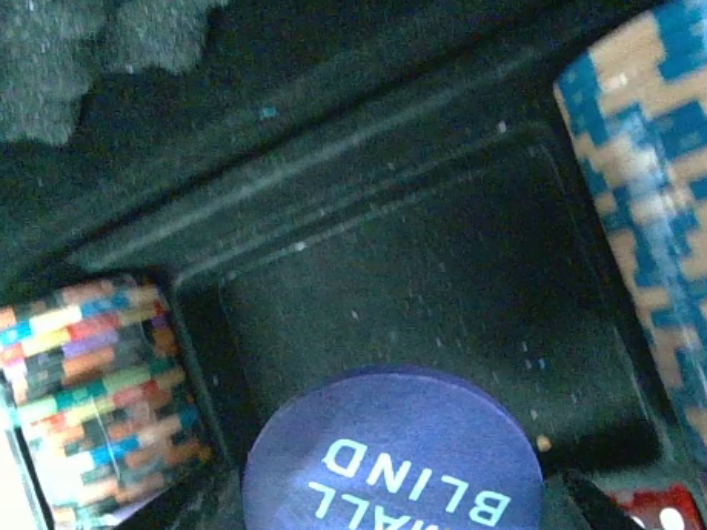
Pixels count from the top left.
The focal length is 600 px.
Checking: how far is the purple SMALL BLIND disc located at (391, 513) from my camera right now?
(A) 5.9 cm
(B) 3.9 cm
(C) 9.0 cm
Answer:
C
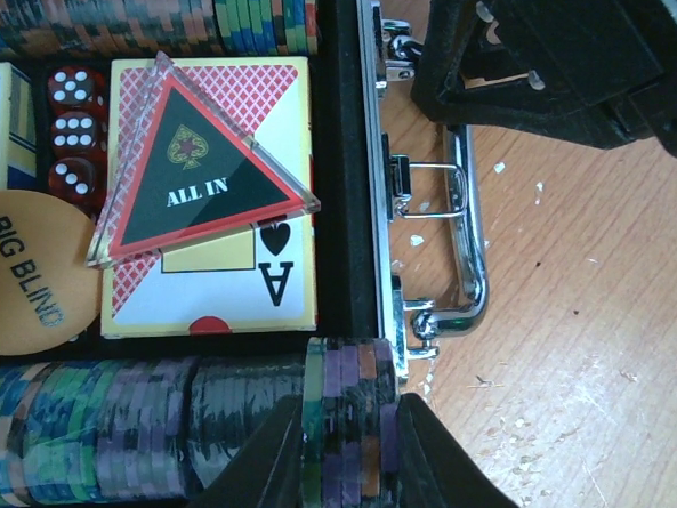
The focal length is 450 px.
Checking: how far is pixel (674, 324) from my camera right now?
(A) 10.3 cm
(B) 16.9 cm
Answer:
B
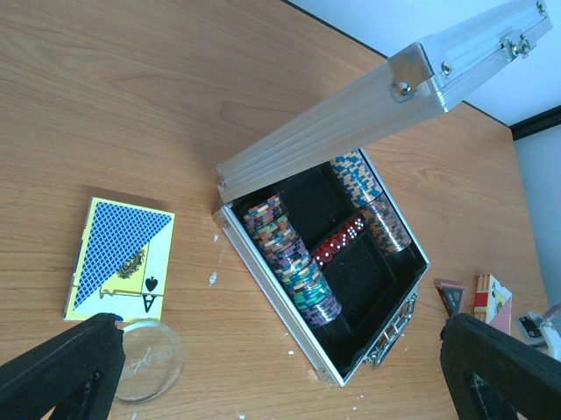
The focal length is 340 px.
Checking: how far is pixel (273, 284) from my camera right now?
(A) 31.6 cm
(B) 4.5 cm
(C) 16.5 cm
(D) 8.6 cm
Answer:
A
